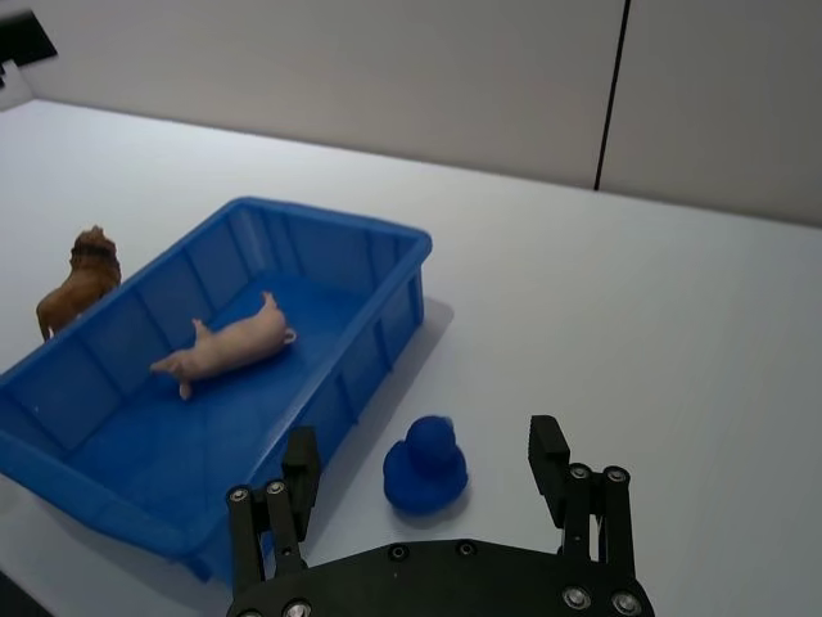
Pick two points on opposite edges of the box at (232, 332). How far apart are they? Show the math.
Physical span: about 24.3 cm
Edges: (78, 521), (333, 211)
Apparent span = sqrt((333 - 78)^2 + (521 - 211)^2) = 401 px
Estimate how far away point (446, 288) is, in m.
0.41
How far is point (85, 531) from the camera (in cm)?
28.2
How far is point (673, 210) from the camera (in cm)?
46.5
